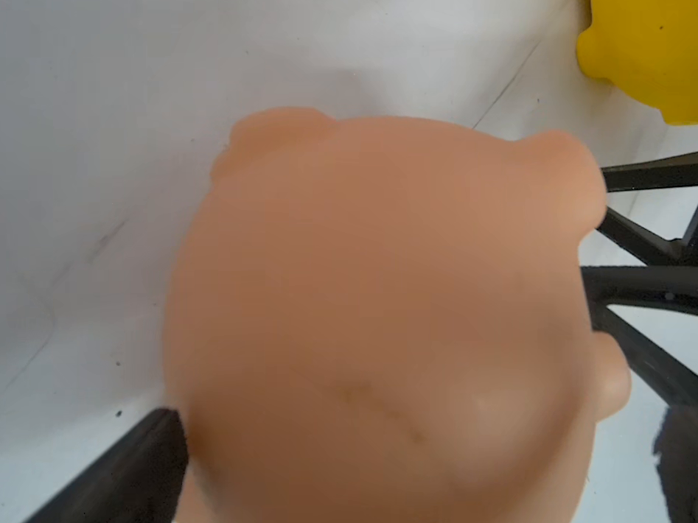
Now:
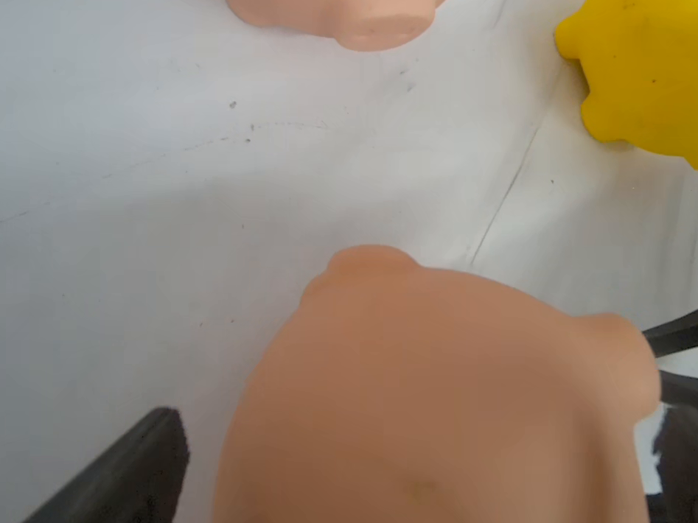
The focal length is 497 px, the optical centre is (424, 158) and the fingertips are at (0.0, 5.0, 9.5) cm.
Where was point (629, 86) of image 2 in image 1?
[634, 27]
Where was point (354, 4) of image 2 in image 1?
out of view
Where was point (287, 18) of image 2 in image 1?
out of view
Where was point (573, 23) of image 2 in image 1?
out of view
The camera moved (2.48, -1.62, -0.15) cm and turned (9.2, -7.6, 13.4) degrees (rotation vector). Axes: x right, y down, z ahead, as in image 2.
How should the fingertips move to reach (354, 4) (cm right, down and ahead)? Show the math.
In image 1: out of view, so can't triangulate
Depth by eye ≈ 15.4 cm
Right of the camera ≈ -2.2 cm
Down from the camera ≈ -4.5 cm
From the fingertips = (right, down, depth) - fingertips = (-2.2, -4.5, 15.4) - (0.0, 5.0, 9.5) = (-2.2, -9.5, 5.9) cm
Would the fingertips close on that exact spot? no
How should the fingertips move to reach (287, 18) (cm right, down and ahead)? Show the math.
In image 1: out of view, so can't triangulate
Depth by eye ≈ 17.0 cm
Right of the camera ≈ -4.7 cm
Down from the camera ≈ -4.5 cm
From the fingertips = (right, down, depth) - fingertips = (-4.7, -4.5, 17.0) - (0.0, 5.0, 9.5) = (-4.7, -9.5, 7.5) cm
Would the fingertips close on that exact spot? no
